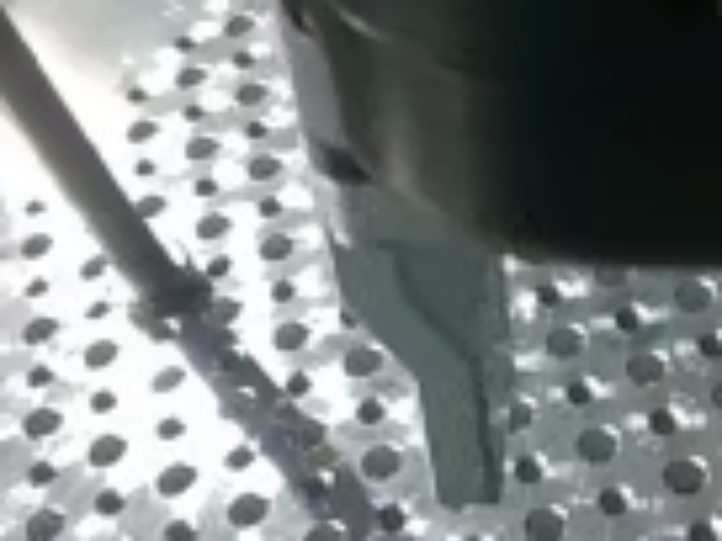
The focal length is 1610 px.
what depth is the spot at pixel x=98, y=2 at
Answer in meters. 0.469
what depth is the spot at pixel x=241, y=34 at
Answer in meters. 0.442
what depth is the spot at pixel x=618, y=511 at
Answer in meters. 0.301
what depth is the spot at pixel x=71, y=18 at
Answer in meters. 0.468
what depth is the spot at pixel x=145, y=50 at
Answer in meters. 0.448
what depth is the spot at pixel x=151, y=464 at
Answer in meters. 0.350
